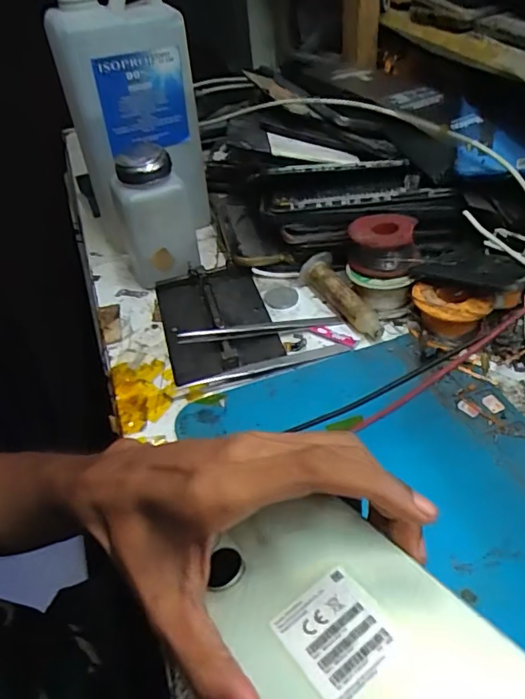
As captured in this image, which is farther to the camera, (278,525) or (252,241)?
(252,241)

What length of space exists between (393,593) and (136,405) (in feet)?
0.690

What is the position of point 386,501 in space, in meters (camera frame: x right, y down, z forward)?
(0.042, 0.052, 0.179)

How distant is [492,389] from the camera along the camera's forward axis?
0.331 metres

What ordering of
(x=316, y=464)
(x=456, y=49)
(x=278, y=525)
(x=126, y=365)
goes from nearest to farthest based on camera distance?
(x=316, y=464) < (x=278, y=525) < (x=126, y=365) < (x=456, y=49)

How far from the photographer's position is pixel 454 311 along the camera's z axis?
0.347 meters

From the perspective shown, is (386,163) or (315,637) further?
(386,163)

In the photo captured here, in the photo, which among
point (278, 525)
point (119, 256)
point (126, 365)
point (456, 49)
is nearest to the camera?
point (278, 525)

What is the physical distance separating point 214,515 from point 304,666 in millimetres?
61

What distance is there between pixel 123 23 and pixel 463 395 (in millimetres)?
366

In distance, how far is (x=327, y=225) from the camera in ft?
1.374

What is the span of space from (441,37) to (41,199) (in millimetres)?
615

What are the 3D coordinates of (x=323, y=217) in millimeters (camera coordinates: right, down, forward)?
(49, -105, 415)

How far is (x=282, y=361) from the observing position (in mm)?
360

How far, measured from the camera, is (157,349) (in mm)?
386

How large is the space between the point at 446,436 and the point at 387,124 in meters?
0.271

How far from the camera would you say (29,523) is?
31.6 cm

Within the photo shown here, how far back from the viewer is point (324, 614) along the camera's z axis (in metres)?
0.196

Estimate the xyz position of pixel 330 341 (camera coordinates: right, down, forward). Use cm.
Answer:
(5.0, -0.6, 38.1)

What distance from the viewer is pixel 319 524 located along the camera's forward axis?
232 mm

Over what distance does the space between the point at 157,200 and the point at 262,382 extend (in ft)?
0.526

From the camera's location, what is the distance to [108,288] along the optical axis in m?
0.447

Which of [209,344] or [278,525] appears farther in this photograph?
[209,344]
